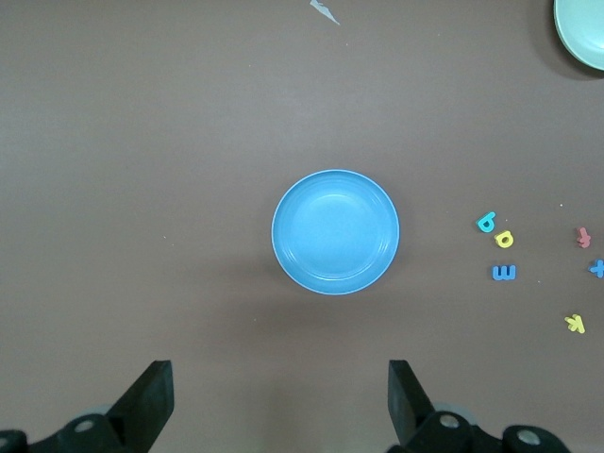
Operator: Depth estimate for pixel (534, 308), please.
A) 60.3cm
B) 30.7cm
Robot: A) 60.3cm
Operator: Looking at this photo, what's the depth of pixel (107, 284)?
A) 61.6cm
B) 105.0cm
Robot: A) 61.6cm
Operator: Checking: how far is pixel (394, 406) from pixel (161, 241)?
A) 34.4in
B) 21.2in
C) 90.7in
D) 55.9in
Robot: B) 21.2in
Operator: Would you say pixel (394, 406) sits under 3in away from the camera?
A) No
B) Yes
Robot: A) No
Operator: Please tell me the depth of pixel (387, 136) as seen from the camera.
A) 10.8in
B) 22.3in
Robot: B) 22.3in
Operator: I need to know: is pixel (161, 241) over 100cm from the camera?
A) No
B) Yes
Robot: A) No
